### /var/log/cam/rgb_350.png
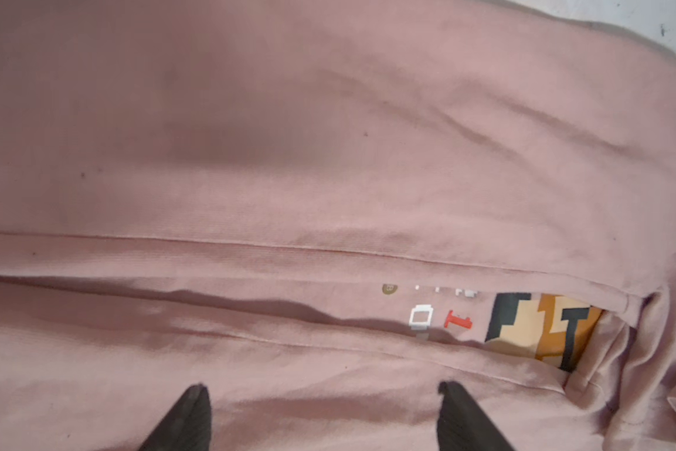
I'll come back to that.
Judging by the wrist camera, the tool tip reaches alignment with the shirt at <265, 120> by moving up.
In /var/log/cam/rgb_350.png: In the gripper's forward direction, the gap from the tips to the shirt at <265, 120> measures 8 cm.
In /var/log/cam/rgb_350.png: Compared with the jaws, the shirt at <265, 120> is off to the left.
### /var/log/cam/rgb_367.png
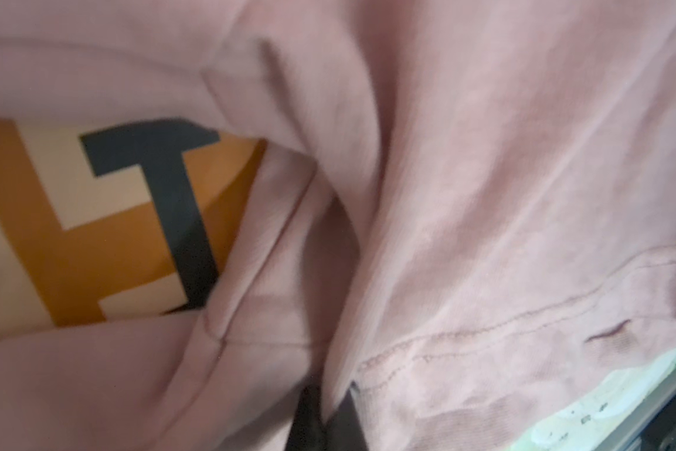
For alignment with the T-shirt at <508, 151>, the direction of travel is right.
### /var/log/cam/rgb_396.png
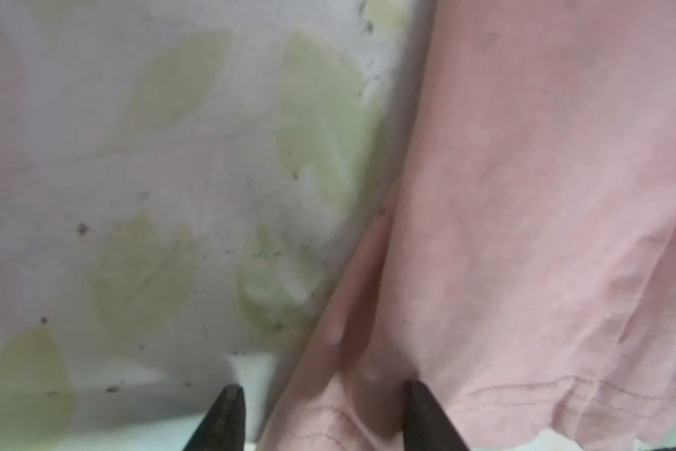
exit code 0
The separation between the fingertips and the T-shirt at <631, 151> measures 9 cm.
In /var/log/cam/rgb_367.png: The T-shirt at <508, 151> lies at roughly 8 cm from the camera.
